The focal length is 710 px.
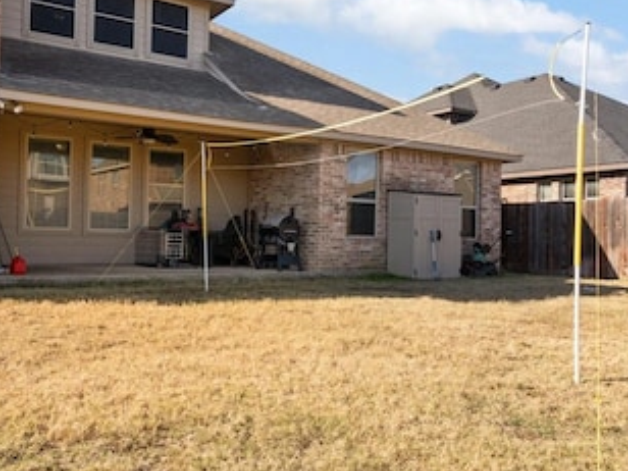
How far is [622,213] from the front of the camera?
663 inches

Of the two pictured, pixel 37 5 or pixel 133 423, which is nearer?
pixel 133 423

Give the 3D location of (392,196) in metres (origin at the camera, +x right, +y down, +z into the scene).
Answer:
(1.54, -0.81, 14.55)

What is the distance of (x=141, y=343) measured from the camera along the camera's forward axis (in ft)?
21.2

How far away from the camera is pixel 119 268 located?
40.3 ft

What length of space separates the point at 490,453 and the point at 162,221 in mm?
10505

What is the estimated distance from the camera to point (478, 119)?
24.2 m

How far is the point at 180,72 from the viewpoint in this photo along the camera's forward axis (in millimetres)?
13659

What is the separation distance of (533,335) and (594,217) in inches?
412

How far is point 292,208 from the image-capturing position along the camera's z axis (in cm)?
1395

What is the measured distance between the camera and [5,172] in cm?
1175

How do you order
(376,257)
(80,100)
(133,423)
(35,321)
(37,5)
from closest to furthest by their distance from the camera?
(133,423) < (35,321) < (80,100) < (37,5) < (376,257)

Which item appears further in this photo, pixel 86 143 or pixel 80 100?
pixel 86 143

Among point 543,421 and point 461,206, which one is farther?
point 461,206

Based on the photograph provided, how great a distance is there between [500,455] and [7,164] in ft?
33.5

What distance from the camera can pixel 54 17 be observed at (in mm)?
12282

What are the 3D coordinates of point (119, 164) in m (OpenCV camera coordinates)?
(-3.70, -1.36, 13.15)

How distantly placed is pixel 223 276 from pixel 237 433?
7882 millimetres

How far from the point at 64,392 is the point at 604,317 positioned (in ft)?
24.3

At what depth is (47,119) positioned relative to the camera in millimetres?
12073

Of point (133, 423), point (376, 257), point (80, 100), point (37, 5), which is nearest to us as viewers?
point (133, 423)

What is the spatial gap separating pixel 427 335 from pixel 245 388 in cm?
300

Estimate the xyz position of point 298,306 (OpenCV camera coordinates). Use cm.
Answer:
(-22, 89, 918)
